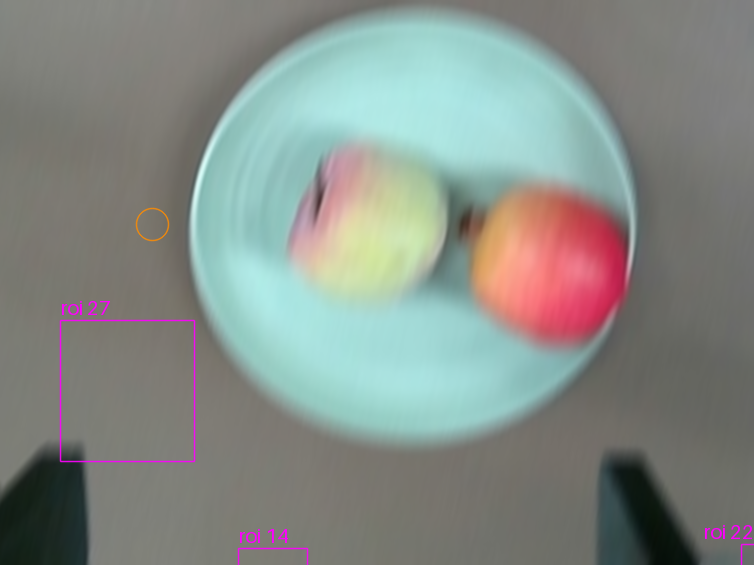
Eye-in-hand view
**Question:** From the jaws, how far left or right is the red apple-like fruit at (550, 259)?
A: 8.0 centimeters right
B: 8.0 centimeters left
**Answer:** A

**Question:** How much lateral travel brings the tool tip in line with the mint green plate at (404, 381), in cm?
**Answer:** 1.1 centimeters right

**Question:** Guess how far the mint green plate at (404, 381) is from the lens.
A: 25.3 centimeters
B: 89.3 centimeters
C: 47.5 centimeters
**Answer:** C

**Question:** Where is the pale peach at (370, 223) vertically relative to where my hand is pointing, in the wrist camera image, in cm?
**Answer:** 0.4 centimeters up

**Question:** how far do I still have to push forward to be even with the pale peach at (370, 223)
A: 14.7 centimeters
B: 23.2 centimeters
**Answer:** B

